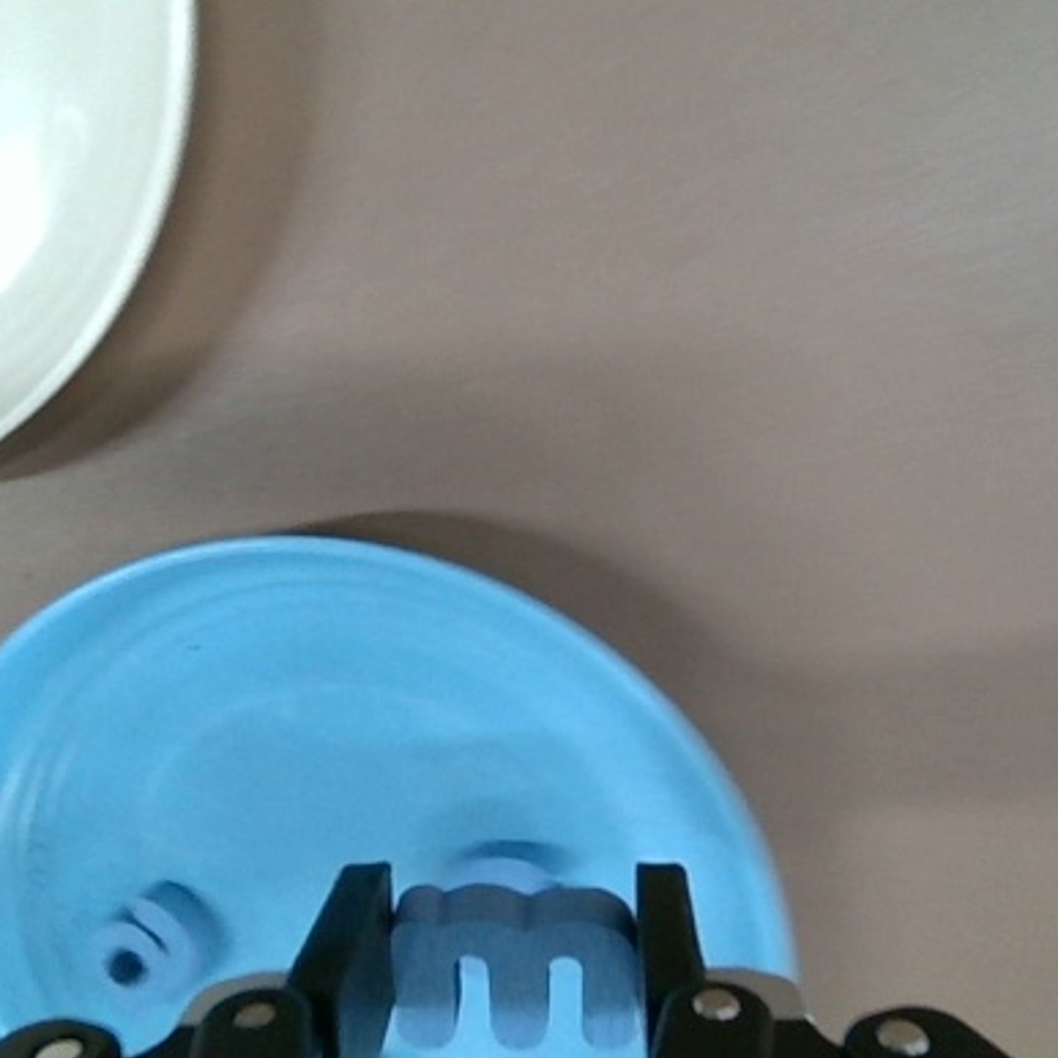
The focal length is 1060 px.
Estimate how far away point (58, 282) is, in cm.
22.1
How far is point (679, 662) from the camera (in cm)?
23.3
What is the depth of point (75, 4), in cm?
21.1
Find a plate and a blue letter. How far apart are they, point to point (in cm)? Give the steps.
Plate: pixel (192, 720), depth ≈ 24.4 cm
Blue letter: pixel (509, 958), depth ≈ 15.0 cm
Difference across the image ≈ 8.1 cm
Depth difference = 24.4 - 15.0 = 9.4 cm
Distance = √(difference across the image² + depth difference²) = √(8.1² + 9.4²) = 12.4 cm
